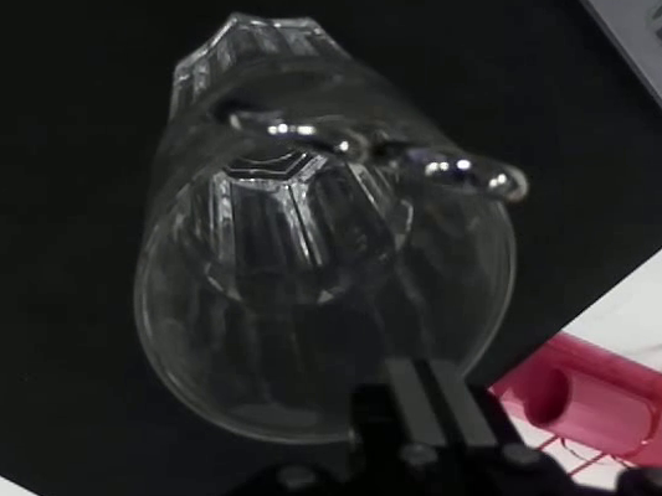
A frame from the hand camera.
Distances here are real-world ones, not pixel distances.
1. What is the direct line distance between the point at [134, 375] and the point at [529, 422]? Answer in a sentence.
The point at [134, 375] and the point at [529, 422] are 16.2 cm apart.
2. does the point at [529, 422] sit further than 80 cm away from the lens
Write 1 for yes and 0 for no.
0
3. please estimate depth for the point at [415, 11]
Answer in a sentence.
The depth at the point at [415, 11] is 27.3 cm.
